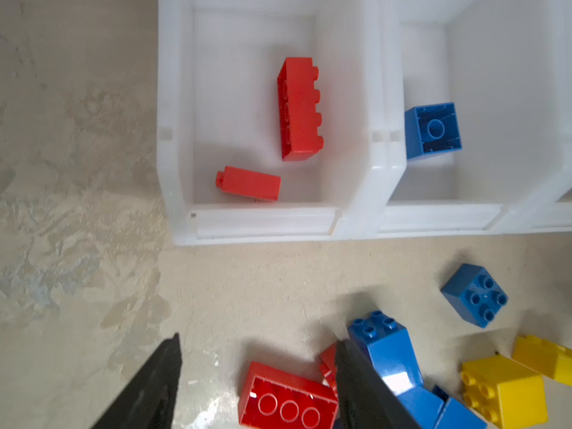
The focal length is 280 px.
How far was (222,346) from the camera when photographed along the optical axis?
215 millimetres

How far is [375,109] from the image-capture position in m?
0.155

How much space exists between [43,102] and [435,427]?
14.48 inches

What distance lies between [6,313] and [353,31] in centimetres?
28.5

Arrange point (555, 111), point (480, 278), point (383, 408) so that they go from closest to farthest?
point (383, 408), point (555, 111), point (480, 278)

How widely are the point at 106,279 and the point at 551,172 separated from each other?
0.980ft

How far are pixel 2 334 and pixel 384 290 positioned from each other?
28.0 centimetres

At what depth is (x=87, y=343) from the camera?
19.5 centimetres

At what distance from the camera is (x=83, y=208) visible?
19.4 centimetres

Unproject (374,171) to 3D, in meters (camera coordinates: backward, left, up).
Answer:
(-0.158, -0.047, 0.022)

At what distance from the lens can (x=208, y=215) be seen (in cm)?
17.0

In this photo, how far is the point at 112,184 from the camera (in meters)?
0.198

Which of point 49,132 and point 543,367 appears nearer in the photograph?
point 49,132

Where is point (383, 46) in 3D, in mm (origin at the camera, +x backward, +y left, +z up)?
(-155, -53, 86)

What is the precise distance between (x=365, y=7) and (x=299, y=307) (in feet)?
0.631

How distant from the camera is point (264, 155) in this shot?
21.8cm

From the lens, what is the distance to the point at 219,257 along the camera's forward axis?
0.705 feet

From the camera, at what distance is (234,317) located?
21.7 cm

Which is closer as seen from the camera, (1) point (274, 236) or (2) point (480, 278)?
(1) point (274, 236)

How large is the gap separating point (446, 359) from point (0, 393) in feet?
1.085

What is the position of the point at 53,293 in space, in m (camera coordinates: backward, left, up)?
(-0.190, 0.165, -0.052)

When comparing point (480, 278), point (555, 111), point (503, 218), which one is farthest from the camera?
point (480, 278)
